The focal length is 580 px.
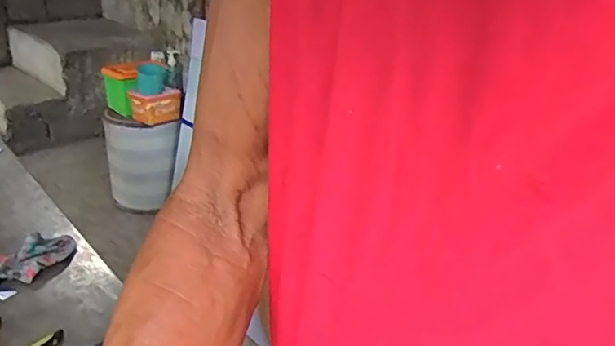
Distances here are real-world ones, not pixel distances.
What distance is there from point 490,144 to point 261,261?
8.41 inches

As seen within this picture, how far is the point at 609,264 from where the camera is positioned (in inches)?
7.02

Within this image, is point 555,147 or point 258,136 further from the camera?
point 258,136

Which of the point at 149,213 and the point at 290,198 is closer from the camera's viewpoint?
the point at 290,198

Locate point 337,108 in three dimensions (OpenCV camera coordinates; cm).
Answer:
(1.2, -2.7, 24.3)

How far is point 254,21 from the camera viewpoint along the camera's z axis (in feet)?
0.942

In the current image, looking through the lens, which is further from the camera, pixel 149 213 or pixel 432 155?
pixel 149 213

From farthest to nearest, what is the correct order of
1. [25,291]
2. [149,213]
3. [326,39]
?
[149,213] → [25,291] → [326,39]

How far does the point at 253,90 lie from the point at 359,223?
0.099 m

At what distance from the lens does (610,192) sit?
0.171 meters

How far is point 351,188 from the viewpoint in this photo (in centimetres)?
24.6

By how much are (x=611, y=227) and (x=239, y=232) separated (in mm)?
225

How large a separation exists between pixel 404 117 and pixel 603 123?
0.223 ft

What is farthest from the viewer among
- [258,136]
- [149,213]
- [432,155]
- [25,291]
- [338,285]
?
[149,213]

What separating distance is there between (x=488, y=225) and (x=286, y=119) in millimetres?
121

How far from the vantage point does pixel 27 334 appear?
732mm

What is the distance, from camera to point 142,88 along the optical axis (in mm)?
2469

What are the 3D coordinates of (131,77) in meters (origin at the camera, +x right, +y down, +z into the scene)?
(-0.824, -0.449, 2.638)

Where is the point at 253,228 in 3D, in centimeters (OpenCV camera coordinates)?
(-3.5, 3.5, 36.6)

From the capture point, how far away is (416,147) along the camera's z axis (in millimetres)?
215

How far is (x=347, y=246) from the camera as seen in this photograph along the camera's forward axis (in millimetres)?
255

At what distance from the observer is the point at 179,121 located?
2701 mm

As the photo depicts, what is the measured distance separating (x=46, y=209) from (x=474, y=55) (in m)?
1.072
